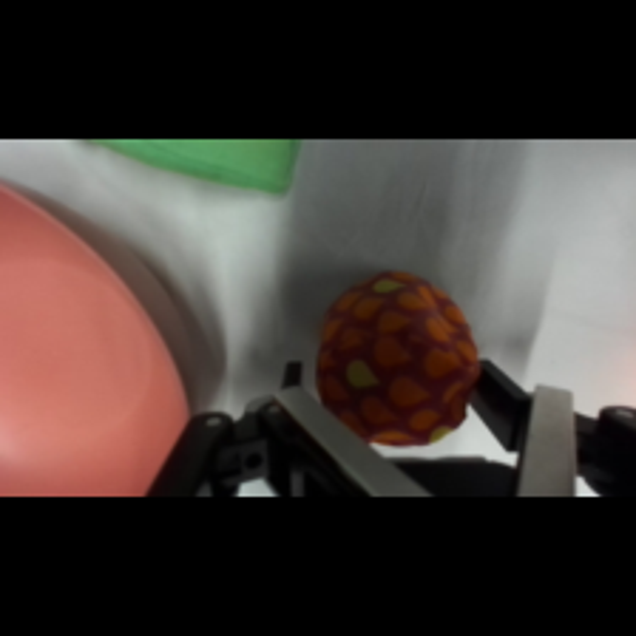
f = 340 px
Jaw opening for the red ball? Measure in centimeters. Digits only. 5.8
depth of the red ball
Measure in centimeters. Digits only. 12.1
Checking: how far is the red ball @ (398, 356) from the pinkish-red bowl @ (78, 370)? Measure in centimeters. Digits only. 15.8
